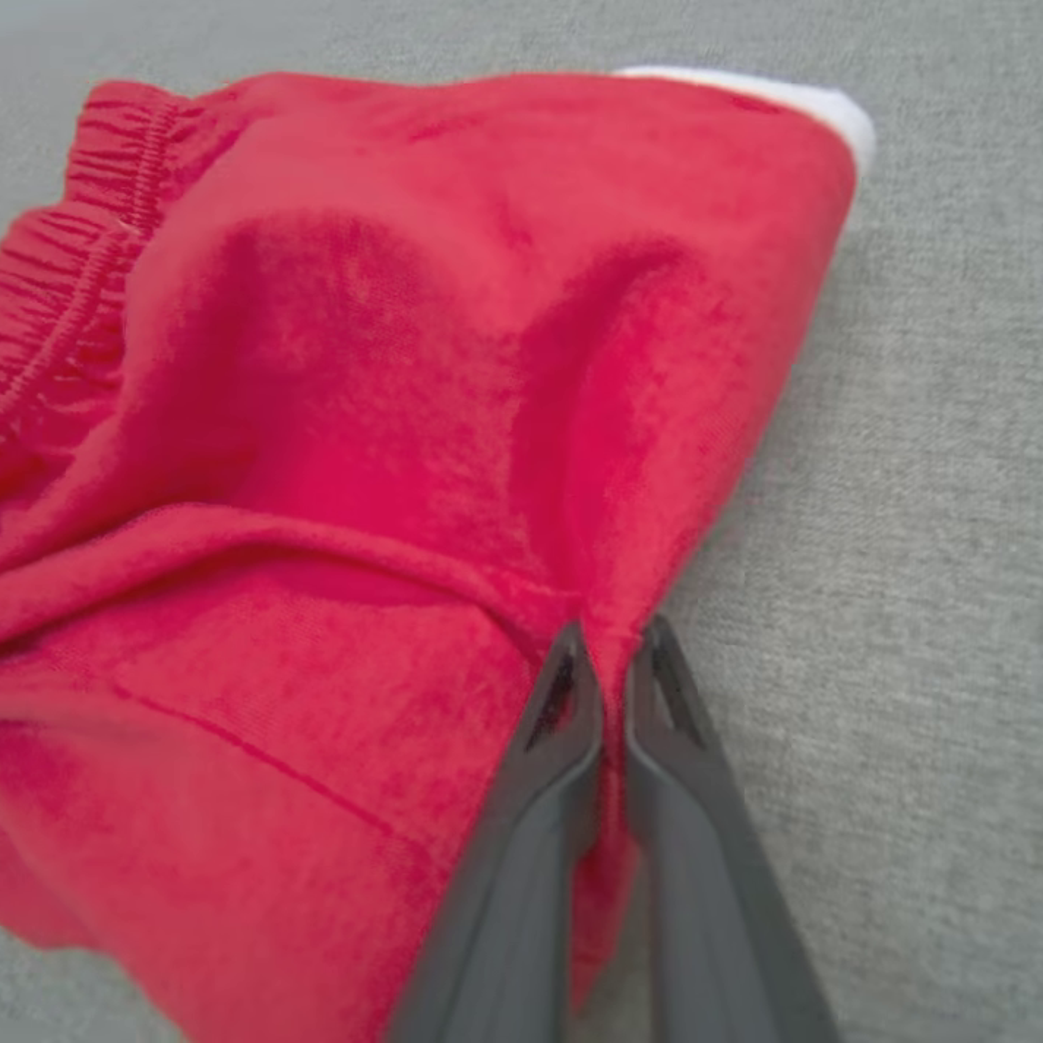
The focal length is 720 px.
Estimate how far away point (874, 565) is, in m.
0.108
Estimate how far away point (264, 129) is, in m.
0.129
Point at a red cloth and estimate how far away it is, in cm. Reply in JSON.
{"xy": [325, 471], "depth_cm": 12.8}
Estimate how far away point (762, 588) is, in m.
0.110
